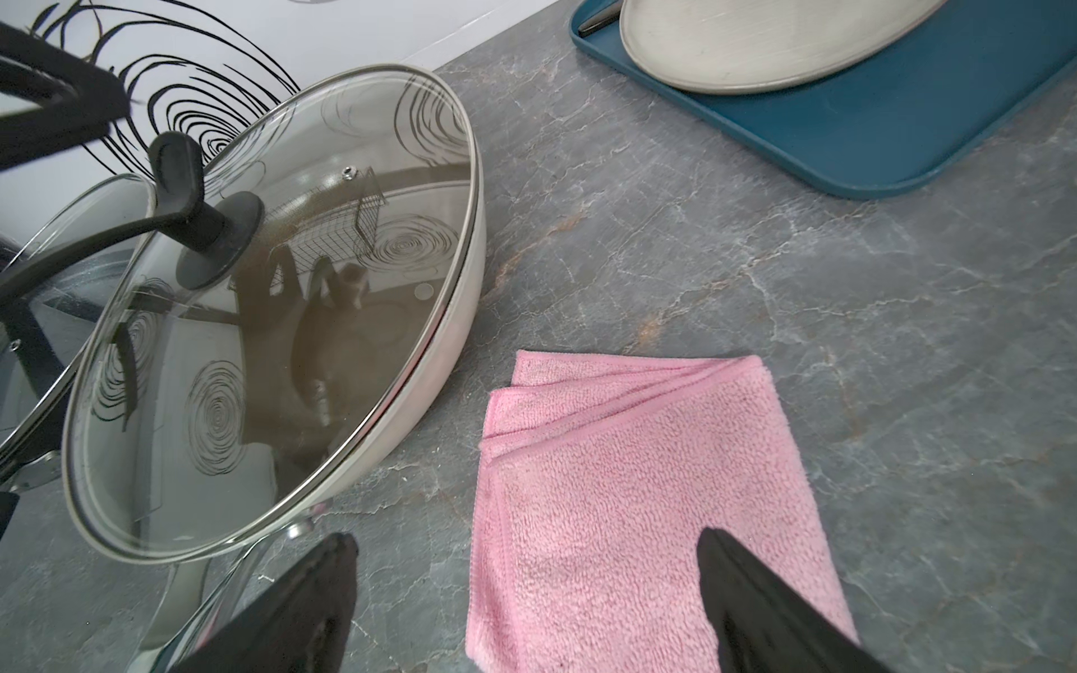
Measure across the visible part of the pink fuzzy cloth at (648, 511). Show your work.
Actual size ≈ 16.0 cm
Edge pixels: (474, 511), (817, 511)
Size in pixels = 817 - 474 = 343 px
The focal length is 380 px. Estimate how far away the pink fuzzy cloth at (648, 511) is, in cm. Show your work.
Distance from the camera = focal length · actual size / size in pixels = 380 · 16.0 / 343 = 17.7 cm
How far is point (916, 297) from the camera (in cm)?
17.9
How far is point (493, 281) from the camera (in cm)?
27.9
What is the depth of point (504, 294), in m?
0.270
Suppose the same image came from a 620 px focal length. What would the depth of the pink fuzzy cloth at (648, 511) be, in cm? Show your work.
Distance from the camera = focal length · actual size / size in pixels = 620 · 16.0 / 343 = 28.9 cm
